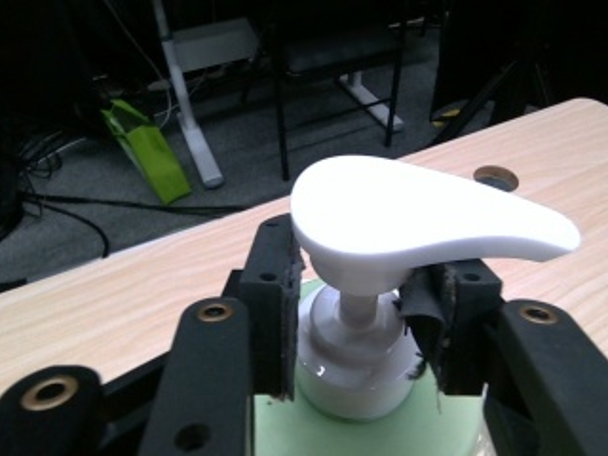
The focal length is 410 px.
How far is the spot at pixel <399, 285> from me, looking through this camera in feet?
0.3
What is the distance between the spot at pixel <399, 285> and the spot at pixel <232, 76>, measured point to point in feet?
6.9
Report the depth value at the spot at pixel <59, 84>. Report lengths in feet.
4.8
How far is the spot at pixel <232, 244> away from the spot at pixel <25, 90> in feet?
5.3
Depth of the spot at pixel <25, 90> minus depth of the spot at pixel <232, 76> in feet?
-1.4
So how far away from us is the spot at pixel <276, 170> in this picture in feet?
5.0
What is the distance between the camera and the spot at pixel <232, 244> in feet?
1.4
